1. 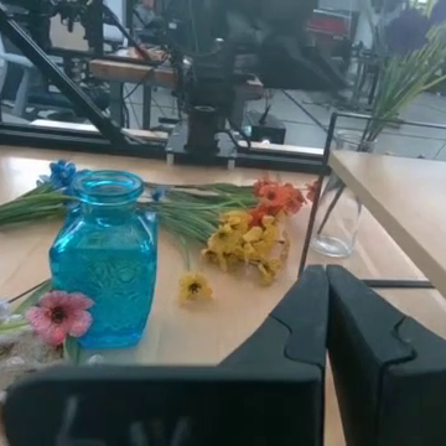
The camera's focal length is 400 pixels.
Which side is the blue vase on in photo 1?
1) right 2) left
2)
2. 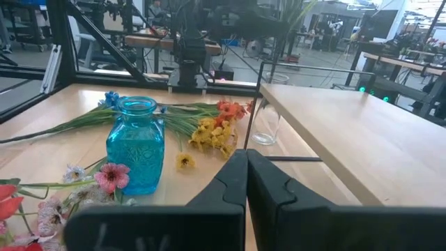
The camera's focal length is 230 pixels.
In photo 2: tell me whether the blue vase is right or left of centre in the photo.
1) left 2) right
1)
